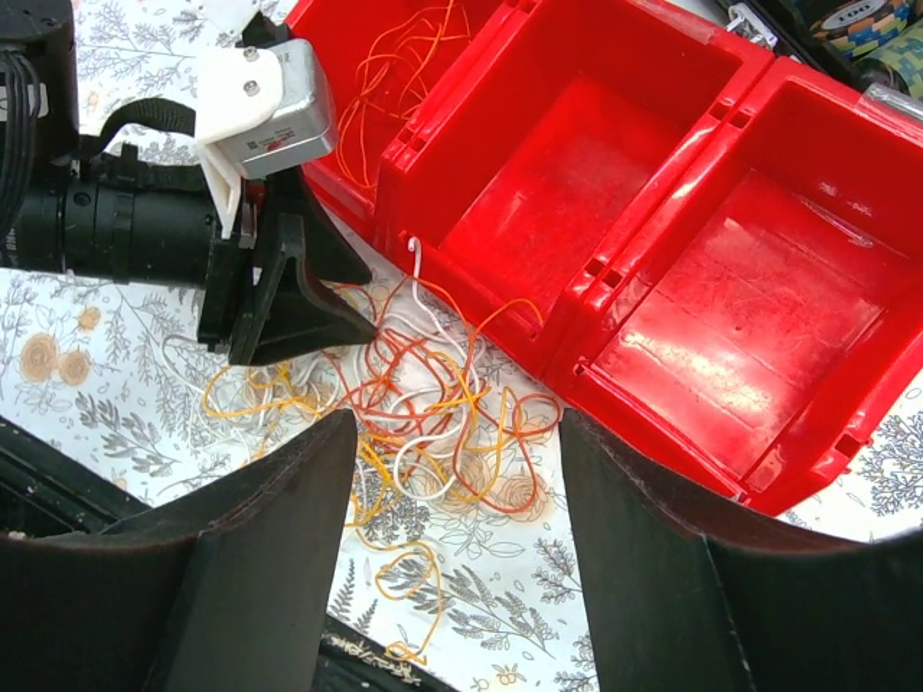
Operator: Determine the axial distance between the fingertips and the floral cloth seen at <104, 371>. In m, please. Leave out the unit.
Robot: 0.180
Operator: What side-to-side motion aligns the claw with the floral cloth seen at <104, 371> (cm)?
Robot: 27.0 to the left
